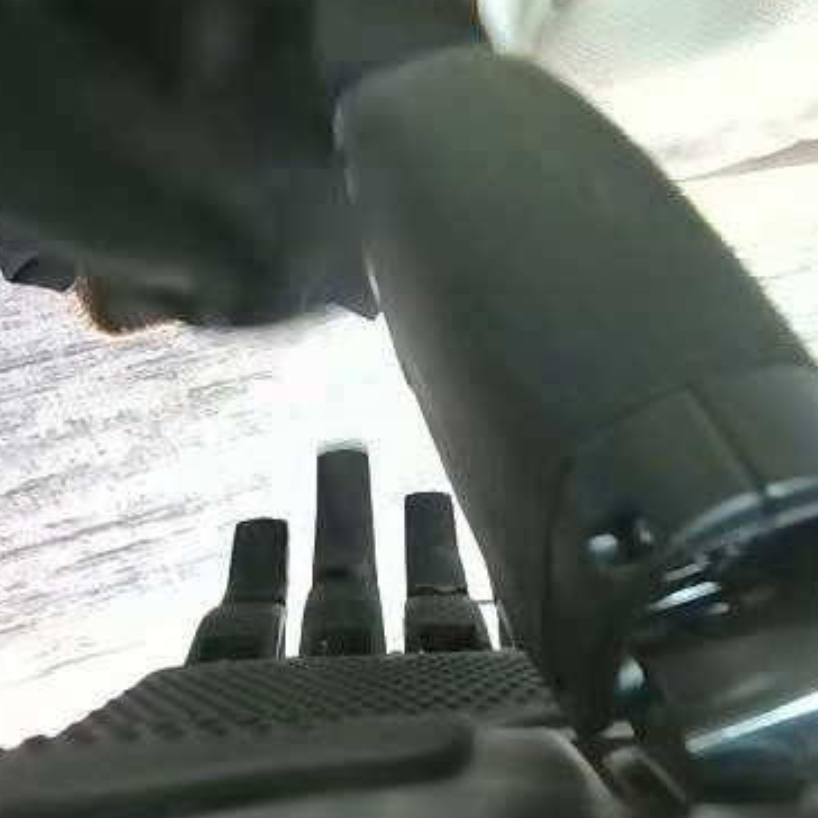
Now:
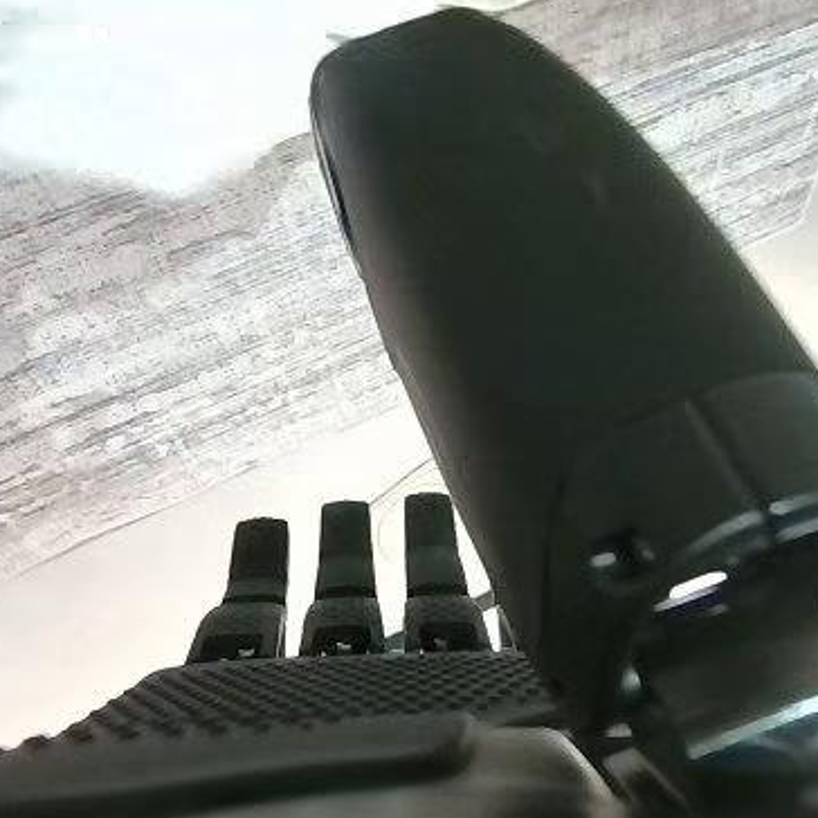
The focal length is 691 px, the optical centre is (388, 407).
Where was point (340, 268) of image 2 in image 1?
[362, 418]
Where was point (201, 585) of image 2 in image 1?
hidden
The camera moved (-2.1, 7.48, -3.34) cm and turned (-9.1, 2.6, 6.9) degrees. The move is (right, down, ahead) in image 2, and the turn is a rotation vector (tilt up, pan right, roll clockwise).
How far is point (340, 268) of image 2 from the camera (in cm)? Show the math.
Same point in image 1: (362, 418)
Lens distortion: small
With the camera's turn undone = (362, 418) rotated by (9.1, -2.6, -6.9) degrees = (325, 313)
Parallax in y = 313 - 268 = 45 px
Pixels from centre = 313 - 407 = -94 px
Depth = (focal length × move down - pixels from centre × move ahead) / parallax = (691 × 7.48 - (-94) × (-3.34)) / 45 = (5168.68 - 313.96) / 45 = 4854.72 / 45 = 107.9 cm
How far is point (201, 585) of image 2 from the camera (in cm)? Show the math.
Same point in image 1: hidden, so can't triangulate
Depth ≈ 154.3 cm
